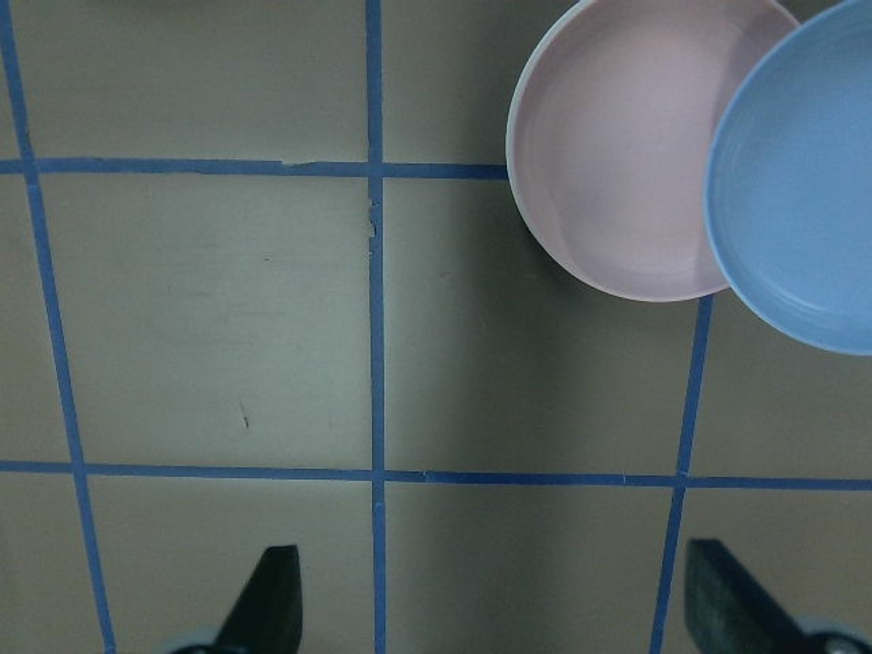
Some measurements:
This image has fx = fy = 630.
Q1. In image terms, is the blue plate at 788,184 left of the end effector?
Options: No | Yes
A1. No

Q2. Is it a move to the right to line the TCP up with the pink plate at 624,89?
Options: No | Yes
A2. Yes

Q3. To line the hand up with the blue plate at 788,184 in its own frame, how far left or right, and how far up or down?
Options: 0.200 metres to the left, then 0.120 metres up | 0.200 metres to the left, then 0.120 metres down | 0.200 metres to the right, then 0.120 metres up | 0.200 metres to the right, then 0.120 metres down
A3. 0.200 metres to the right, then 0.120 metres up

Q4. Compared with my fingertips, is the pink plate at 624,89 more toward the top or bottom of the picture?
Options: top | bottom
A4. top

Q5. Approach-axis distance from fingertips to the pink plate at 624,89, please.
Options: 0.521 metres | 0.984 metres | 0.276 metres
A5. 0.276 metres

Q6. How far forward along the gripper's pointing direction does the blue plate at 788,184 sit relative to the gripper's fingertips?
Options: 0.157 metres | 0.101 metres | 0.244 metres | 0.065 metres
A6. 0.244 metres

